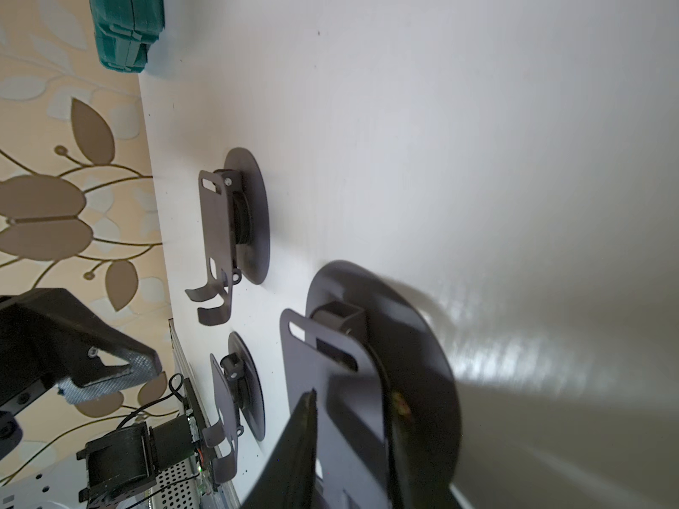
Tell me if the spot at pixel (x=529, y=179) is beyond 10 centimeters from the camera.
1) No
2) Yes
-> 1
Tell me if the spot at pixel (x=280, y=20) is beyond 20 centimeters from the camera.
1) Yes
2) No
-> 2
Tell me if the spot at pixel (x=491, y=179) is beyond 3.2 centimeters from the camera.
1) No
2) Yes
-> 2
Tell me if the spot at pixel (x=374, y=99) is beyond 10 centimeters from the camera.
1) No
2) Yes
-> 1
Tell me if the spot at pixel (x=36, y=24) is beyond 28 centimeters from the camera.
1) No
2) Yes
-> 2
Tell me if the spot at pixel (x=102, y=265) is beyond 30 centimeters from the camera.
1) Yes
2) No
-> 1
